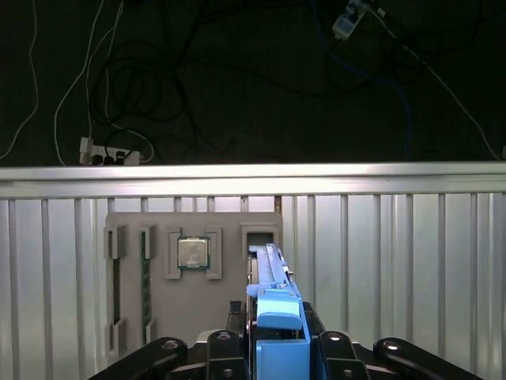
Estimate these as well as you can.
For grasp planning: is the width of the processor chip more than 0.019 metres?
A. Yes B. No
=> A
To be at the grey fixture plate @ (207, 301), must the disk go farther from the camera or closer to it?
A. closer B. farther
=> B
Look at the disk. Is the processor chip closer to the camera than that, or farther?
A. farther B. closer
=> A
